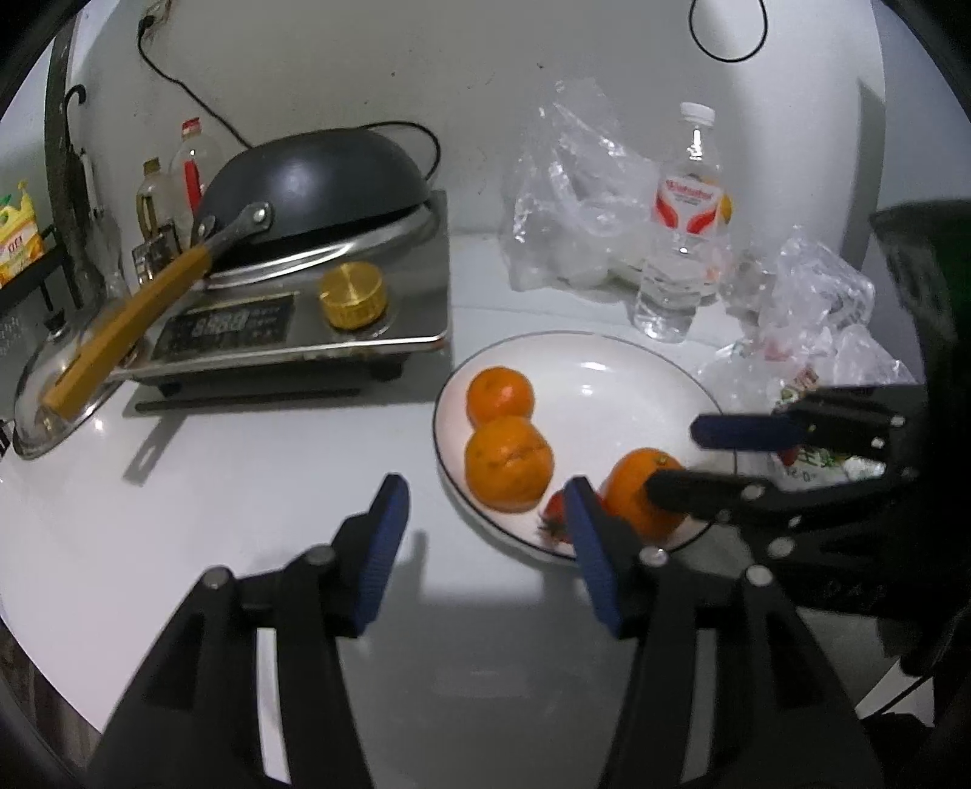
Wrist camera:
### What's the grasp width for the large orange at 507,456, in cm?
4.1 cm

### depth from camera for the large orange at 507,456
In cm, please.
16.0 cm

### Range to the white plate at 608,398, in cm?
24.7 cm

